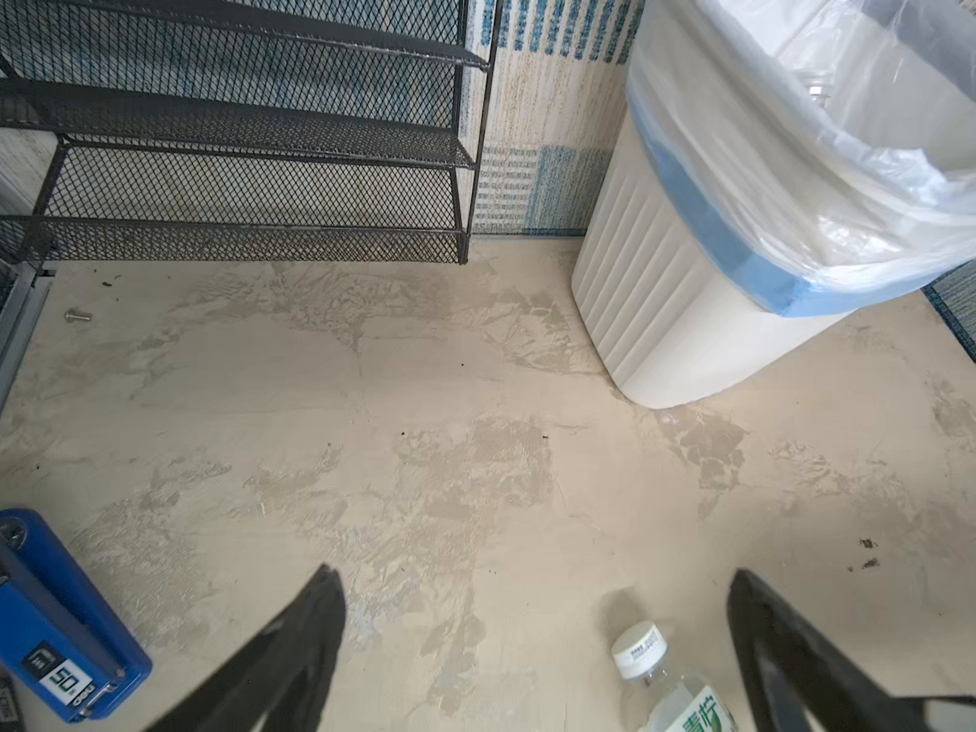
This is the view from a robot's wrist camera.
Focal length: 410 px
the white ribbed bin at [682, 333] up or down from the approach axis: down
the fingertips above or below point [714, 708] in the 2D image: above
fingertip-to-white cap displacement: 3.0 inches to the right, 8.8 inches down, 4.5 inches forward
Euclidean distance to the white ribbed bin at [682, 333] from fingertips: 10.4 inches
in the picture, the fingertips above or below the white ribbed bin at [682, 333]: below
